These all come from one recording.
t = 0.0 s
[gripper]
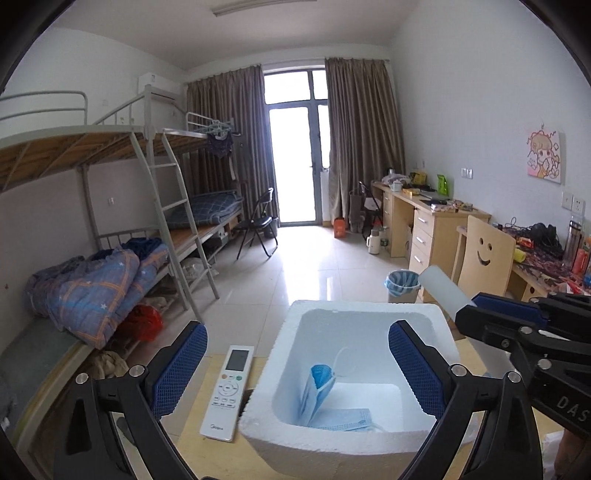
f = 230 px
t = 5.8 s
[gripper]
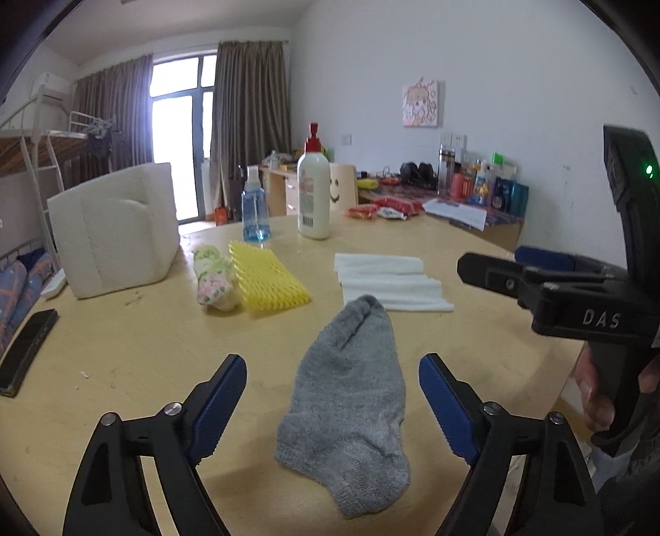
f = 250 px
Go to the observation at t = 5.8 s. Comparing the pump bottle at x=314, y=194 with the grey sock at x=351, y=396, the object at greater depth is the pump bottle.
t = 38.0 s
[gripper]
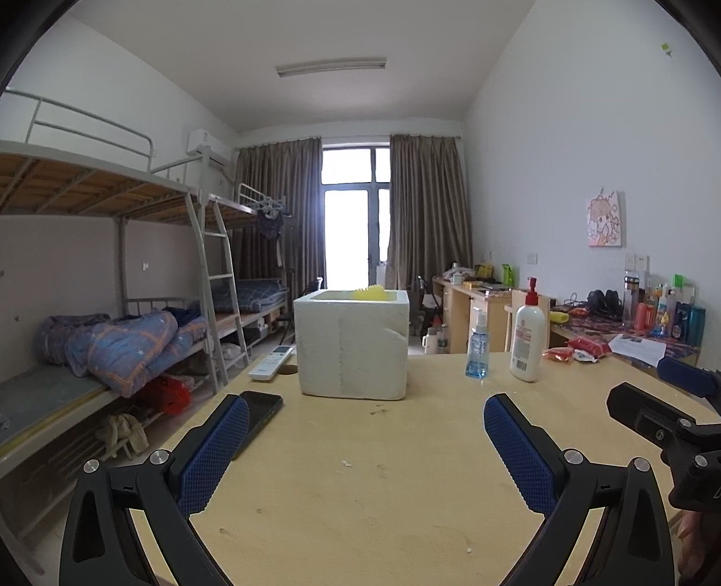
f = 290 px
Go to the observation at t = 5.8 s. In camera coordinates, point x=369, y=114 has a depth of 5.2 feet.
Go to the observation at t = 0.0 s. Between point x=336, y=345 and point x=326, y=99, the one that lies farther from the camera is point x=326, y=99.
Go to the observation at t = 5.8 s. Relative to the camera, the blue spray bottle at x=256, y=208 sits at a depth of 1.3 feet.
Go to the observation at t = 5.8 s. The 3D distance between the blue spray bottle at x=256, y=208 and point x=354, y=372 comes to 1.1 feet.
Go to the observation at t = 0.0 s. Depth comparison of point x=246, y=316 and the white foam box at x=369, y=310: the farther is point x=246, y=316.
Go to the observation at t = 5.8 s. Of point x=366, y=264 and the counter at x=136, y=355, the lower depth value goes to the counter at x=136, y=355.
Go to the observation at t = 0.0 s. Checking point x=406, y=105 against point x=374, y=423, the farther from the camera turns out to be point x=406, y=105.
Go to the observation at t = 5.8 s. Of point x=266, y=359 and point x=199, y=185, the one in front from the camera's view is point x=266, y=359.
